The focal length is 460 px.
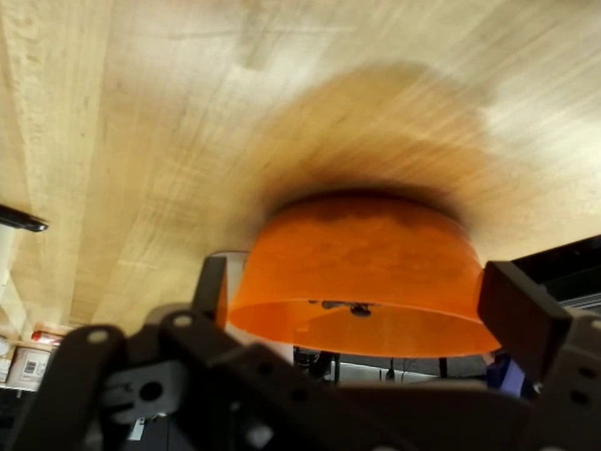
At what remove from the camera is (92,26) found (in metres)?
0.119

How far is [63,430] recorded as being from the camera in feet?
0.253

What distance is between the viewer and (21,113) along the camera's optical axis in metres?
0.159

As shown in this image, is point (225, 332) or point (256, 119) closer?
point (225, 332)

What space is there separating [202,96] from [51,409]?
0.315ft

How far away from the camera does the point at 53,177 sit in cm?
20.3

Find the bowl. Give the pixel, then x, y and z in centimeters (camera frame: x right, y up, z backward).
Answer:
(364, 256), at (2.3, -1.1, -17.2)

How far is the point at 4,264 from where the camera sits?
26.0cm

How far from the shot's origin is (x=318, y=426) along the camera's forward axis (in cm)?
7.5

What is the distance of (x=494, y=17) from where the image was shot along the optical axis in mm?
107

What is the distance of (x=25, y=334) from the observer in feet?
2.332

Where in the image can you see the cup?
(236, 267)

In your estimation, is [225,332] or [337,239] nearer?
[225,332]

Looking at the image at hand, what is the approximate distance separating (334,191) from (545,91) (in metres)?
0.084

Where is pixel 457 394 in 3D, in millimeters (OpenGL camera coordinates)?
(32, -35, -97)

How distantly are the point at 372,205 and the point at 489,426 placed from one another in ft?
0.352

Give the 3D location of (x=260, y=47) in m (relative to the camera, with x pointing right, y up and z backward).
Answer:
(-0.011, 0.047, -0.121)

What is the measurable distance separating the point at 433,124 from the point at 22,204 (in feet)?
0.691

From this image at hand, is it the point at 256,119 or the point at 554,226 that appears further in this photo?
the point at 554,226
